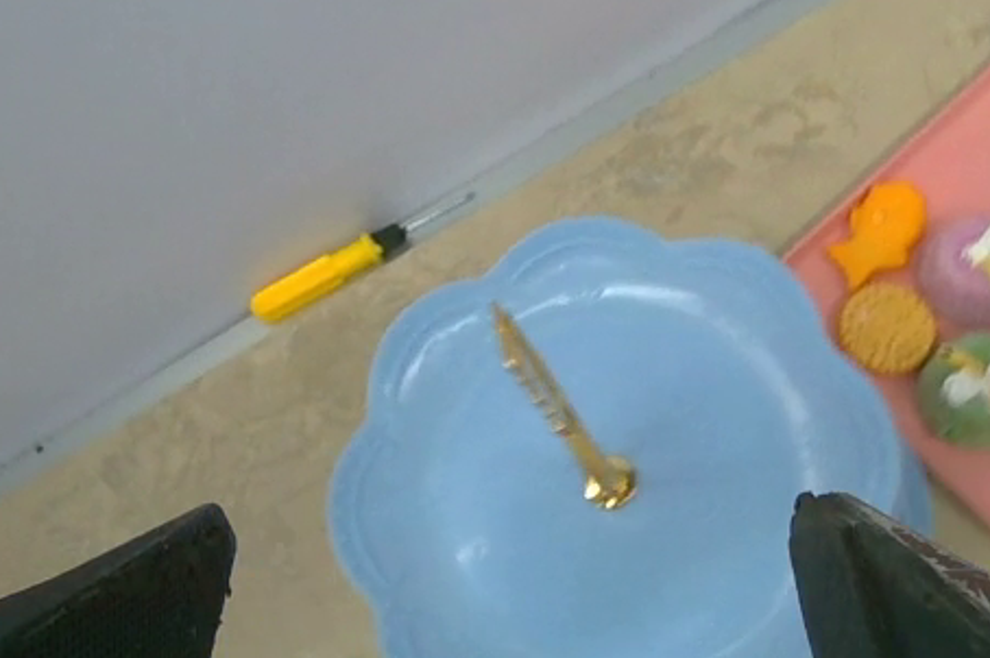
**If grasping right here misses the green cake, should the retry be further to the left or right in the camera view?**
right

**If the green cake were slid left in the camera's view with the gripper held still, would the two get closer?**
yes

